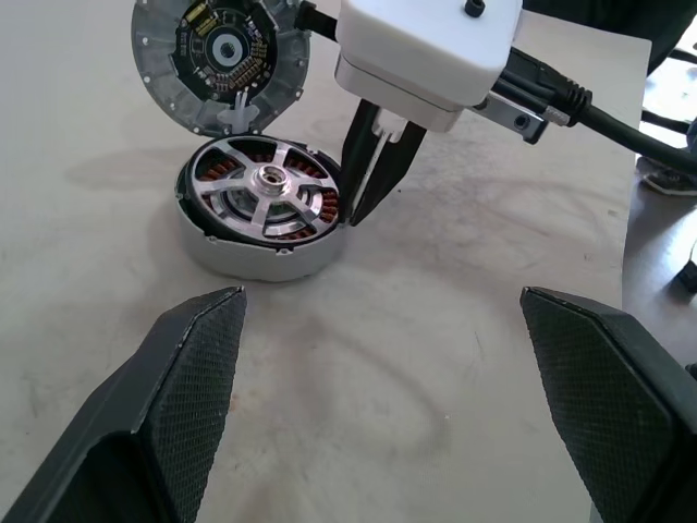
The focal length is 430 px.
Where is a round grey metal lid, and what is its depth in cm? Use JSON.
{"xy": [221, 64], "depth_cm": 21.1}
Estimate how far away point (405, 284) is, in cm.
23.1
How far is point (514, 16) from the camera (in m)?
0.13
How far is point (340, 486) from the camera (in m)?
0.16
